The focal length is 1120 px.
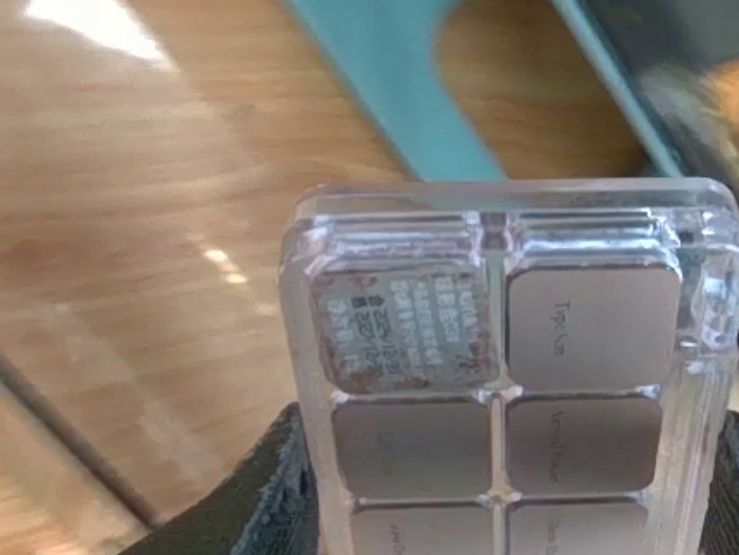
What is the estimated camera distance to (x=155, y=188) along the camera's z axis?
0.807ft

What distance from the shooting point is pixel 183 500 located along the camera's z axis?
24.3 cm

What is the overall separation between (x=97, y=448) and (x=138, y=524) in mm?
18

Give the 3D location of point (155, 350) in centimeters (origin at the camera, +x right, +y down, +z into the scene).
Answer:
(-4.4, 1.5, 24.3)

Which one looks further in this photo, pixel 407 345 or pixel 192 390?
pixel 192 390

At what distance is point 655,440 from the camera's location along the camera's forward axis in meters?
0.133

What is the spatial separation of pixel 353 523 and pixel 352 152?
0.458 ft

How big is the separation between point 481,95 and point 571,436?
165 mm

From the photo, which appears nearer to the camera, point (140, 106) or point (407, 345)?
point (407, 345)

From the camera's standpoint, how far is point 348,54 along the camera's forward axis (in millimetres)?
268

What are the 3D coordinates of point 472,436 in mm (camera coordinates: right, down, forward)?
(13, 19, 135)

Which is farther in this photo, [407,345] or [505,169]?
[505,169]

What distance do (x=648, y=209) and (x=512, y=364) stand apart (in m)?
0.023

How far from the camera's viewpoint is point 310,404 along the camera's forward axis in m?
0.134

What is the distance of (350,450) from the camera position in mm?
137

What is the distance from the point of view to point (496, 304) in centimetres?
12.2

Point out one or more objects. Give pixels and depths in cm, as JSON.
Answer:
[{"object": "palette", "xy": [510, 476], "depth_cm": 13.8}]

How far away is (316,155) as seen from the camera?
26.6 cm
